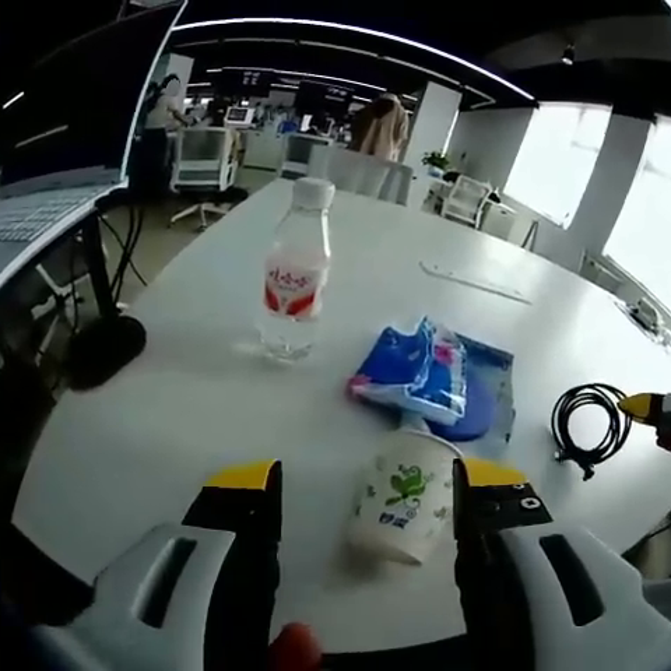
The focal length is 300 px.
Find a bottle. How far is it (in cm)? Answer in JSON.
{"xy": [298, 262], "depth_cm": 22.0}
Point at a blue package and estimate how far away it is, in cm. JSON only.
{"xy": [417, 371], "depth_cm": 27.6}
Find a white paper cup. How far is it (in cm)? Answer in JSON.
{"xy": [404, 503], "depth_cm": 15.2}
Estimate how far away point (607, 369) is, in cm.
50.2
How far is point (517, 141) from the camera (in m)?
3.570
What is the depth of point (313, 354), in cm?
30.9
